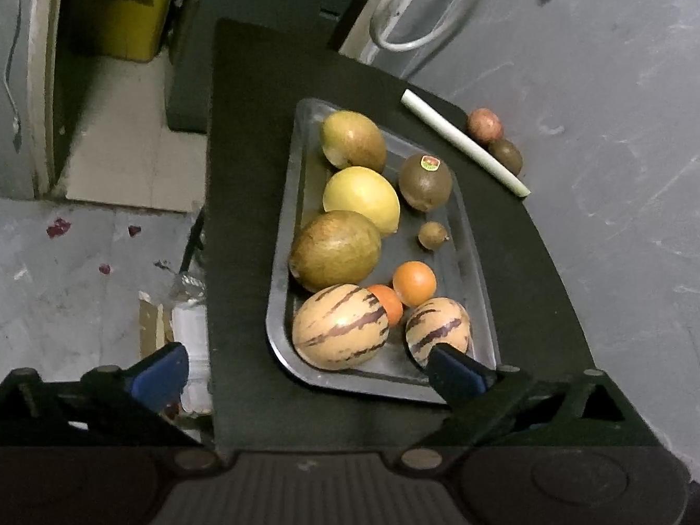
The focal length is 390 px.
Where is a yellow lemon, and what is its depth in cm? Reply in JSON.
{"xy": [360, 199], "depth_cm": 27.3}
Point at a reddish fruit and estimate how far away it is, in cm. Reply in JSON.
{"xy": [484, 124], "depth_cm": 55.8}
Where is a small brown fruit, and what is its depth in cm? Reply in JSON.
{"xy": [432, 234], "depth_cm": 33.9}
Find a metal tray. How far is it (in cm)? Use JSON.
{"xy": [474, 269], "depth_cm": 35.0}
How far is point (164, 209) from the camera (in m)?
1.140
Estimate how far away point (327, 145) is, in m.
0.334
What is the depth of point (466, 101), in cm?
66.9
